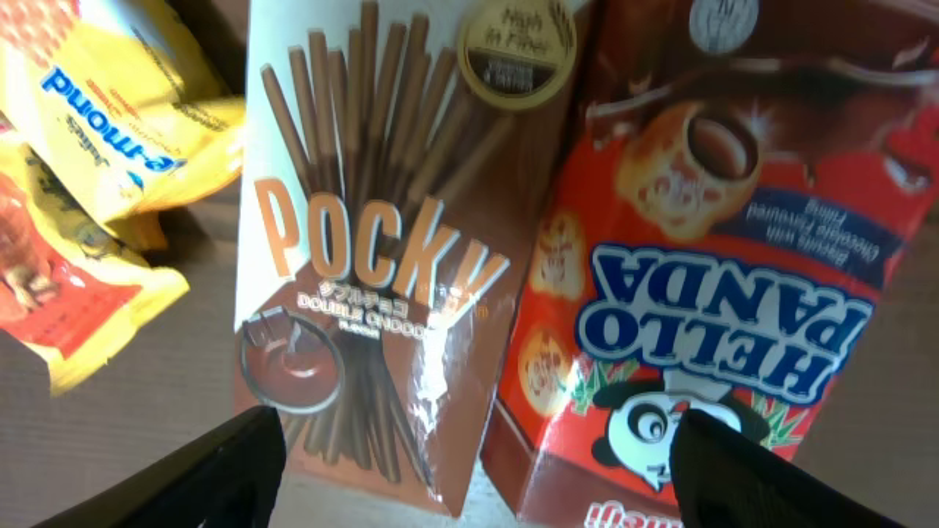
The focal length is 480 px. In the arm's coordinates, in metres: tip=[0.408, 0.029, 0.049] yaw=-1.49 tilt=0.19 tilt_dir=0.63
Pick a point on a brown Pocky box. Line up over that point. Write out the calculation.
Brown Pocky box: pixel (408, 90)
Spot straight below the gripper: (480, 367)
Error right in the image ≈ -0.017 m
Error up in the image ≈ 0.067 m
Image right, in the arm's axes = (cos(yaw), sin(yaw)) = (cos(-1.49), sin(-1.49)) = (0.081, -0.997)
Image up, in the arm's axes = (-sin(yaw), cos(yaw)) = (0.997, 0.081)
Move = error right × image right + error up × image up = -0.017 × (0.081, -0.997) + 0.067 × (0.997, 0.081) = (0.065, 0.022) m
New position = tip + move = (0.408, 0.029) + (0.065, 0.022) = (0.473, 0.051) m
Length of the move = √(0.065² + 0.022²) = 0.069 m
Lined up already (within 0.02 m)? 0.069 ≥ 0.02, so no
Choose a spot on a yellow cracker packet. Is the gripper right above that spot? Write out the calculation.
Yellow cracker packet: pixel (122, 112)
Spot straight below the gripper: (480, 367)
Error right in the image ≈ -0.090 m
Error up in the image ≈ 0.061 m
Image right, in the arm's axes = (cos(yaw), sin(yaw)) = (cos(-1.49), sin(-1.49)) = (0.081, -0.997)
Image up, in the arm's axes = (-sin(yaw), cos(yaw)) = (0.997, 0.081)
Move = error right × image right + error up × image up = -0.090 × (0.081, -0.997) + 0.061 × (0.997, 0.081) = (0.054, 0.095) m
New position = tip + move = (0.408, 0.029) + (0.054, 0.095) = (0.462, 0.124) m
Length of the move = √(0.054² + 0.095²) = 0.109 m
Lined up (within 0.02 m)? 0.109 ≥ 0.02, so no
